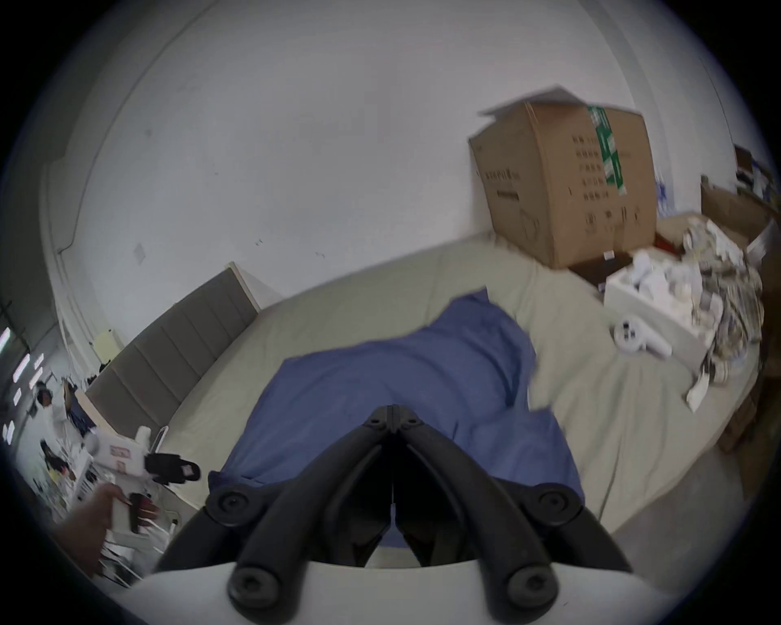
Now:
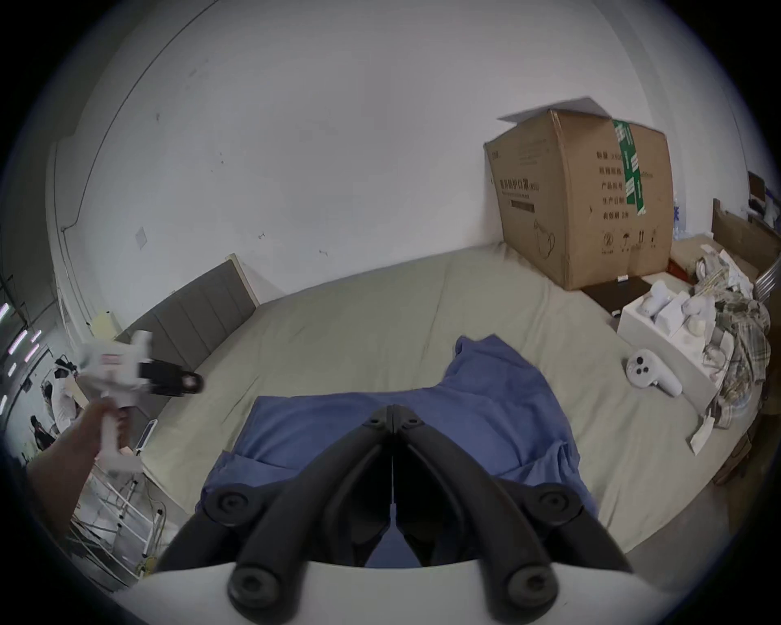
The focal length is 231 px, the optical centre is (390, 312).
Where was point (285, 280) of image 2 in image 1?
[284, 284]
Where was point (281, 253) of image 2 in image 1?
[279, 258]
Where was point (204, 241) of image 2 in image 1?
[202, 251]
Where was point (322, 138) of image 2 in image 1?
[311, 144]
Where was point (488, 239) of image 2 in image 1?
[478, 230]
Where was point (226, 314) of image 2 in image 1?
[229, 321]
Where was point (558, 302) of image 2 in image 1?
[546, 282]
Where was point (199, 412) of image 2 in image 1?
[209, 414]
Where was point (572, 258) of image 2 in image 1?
[556, 239]
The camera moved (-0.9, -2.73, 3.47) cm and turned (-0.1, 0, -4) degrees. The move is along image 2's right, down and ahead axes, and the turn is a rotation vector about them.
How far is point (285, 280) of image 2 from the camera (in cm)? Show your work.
Match in image 1: (284, 284)
Lens distortion: small
Without the rotation = (284, 284) rotated by (0.1, 0, 4) degrees = (286, 276)
Shift in y = 276 - 280 = -4 px, too small to triangulate
Estimated depth ~ 128.7 cm
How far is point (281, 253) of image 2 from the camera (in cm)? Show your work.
Match in image 1: (279, 258)
Lens distortion: too large to triangulate
Estimated depth ~ 120.3 cm
